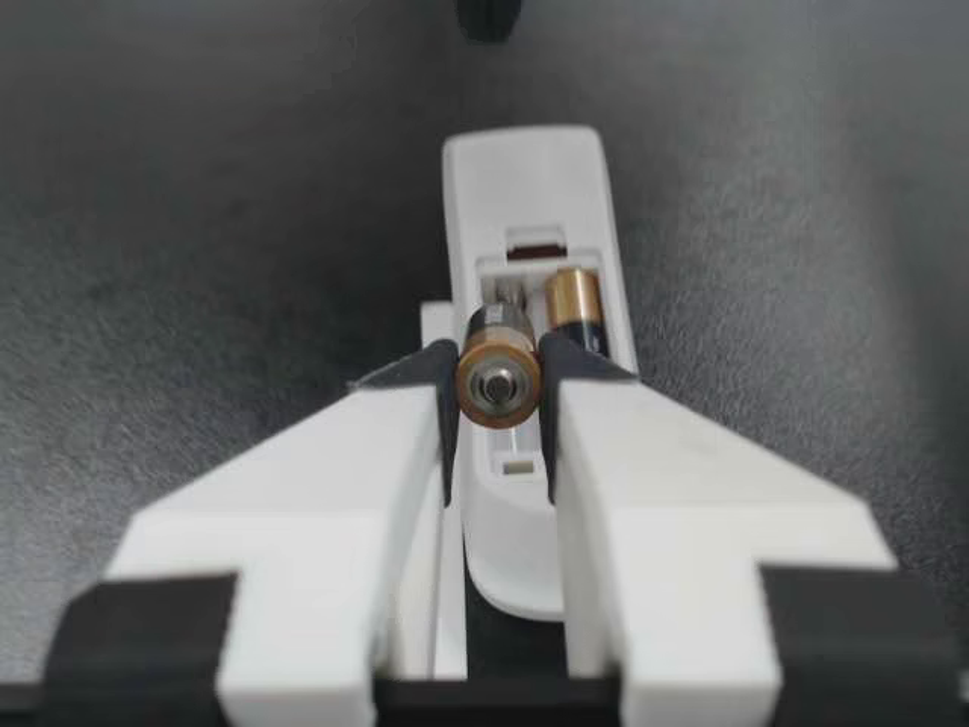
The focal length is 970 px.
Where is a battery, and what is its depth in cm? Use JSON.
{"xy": [573, 303], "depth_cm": 24.7}
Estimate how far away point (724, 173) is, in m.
0.299
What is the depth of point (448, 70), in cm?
32.4
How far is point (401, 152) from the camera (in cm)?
30.6
